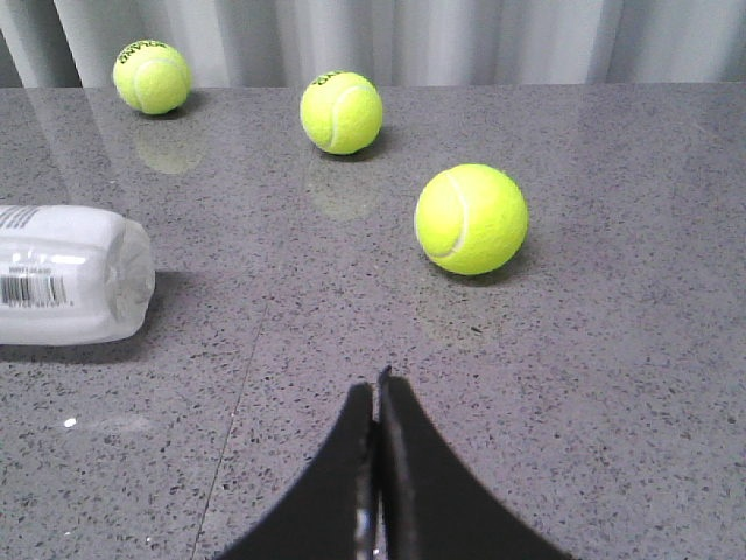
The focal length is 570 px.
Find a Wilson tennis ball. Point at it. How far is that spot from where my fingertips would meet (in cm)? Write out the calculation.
Where the fingertips would meet: at (384, 424), depth ~ 11.7 cm
Wilson tennis ball: at (152, 76), depth ~ 51.9 cm
Ahead = object depth - fingertip depth = 51.9 - 11.7 = 40.2 cm
Right of the fingertips ~ -19.8 cm
Down from the fingertips ~ -20.2 cm
Straight-line distance = sqrt(ahead**2 + right**2 + down**2) = sqrt(40.2**2 + (-19.8)**2 + (-20.2)**2) = 49.2 cm
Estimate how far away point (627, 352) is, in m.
0.307
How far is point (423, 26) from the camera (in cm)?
58.5
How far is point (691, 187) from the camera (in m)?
0.435
